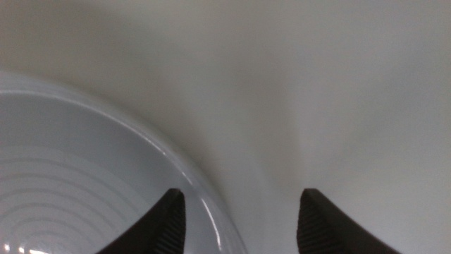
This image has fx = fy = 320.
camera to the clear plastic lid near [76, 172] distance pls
Looks like 13 cm.

